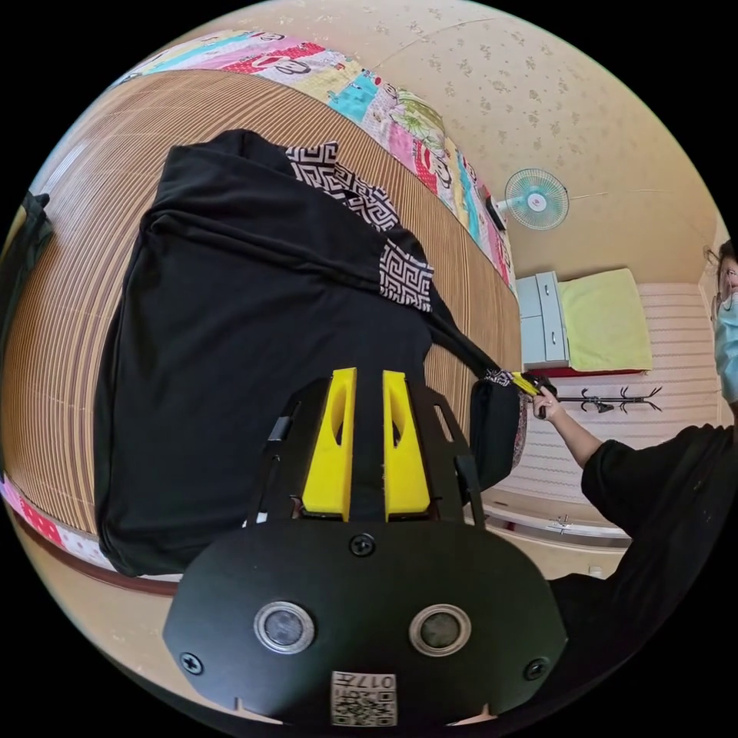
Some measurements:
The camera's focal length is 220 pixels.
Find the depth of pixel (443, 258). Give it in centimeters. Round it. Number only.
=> 49
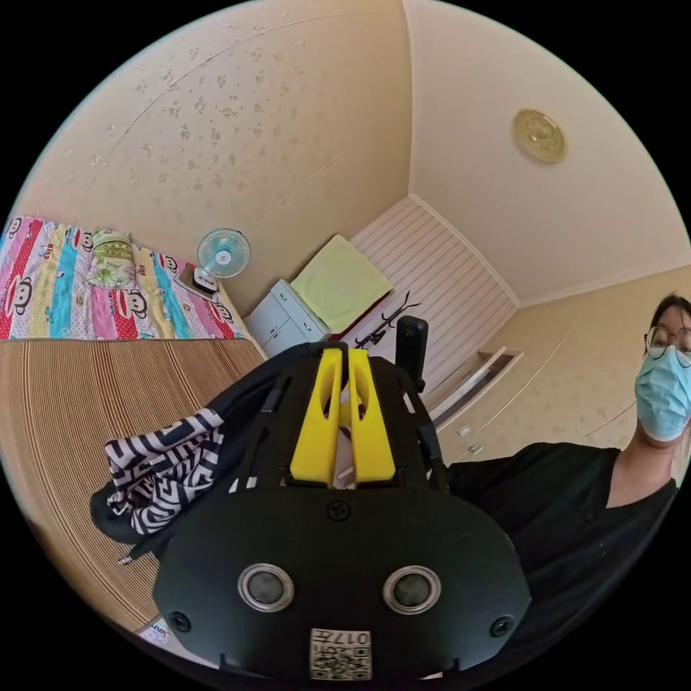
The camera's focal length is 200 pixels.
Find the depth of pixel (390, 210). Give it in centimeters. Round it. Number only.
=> 255
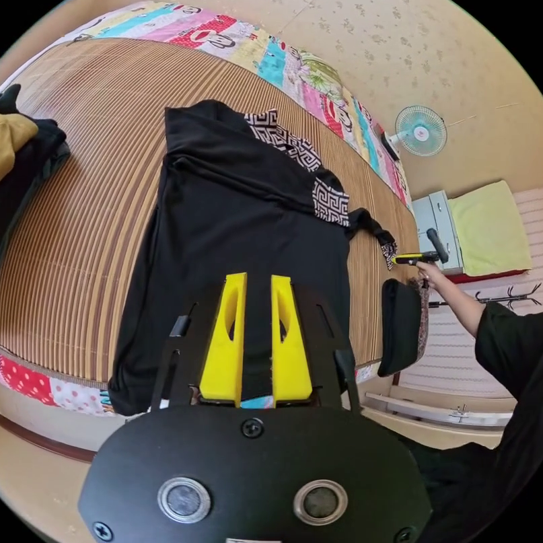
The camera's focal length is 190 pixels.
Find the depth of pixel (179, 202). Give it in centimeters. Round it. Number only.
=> 25
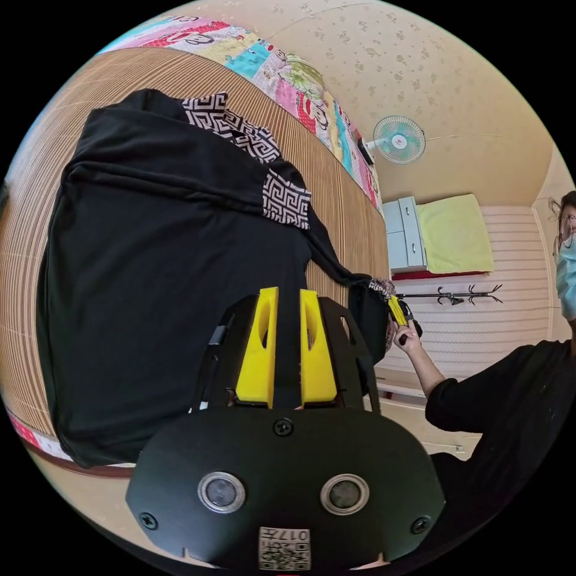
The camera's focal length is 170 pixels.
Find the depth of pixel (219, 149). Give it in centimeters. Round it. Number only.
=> 22
